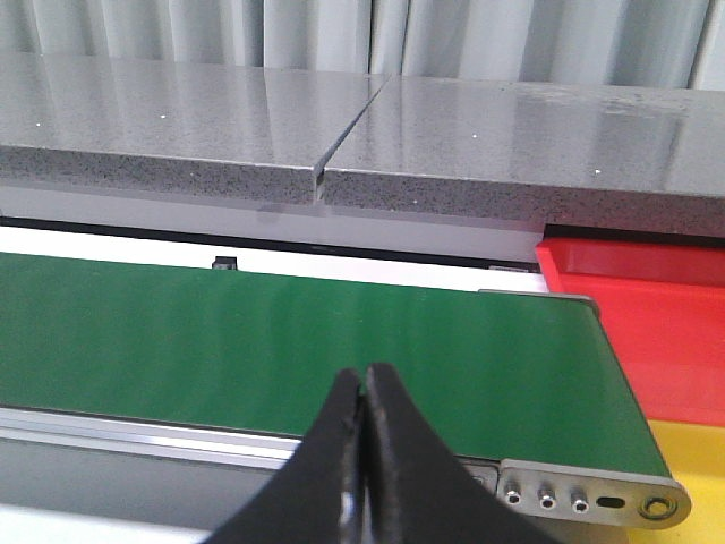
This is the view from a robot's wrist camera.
> gripper pushed 370 millimetres where it points... still short of the yellow tray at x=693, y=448?
no
> gripper pushed 75 millimetres where it points... still short of the green conveyor belt?
yes
> Lateral offset, tool tip to the yellow tray? Tell me briefly.
Best guess: 192 millimetres right.
> I'd like to know the vertical offset, gripper frame, from my fingers' line to the yellow tray. Tell me briefly.
The yellow tray is 145 millimetres down.
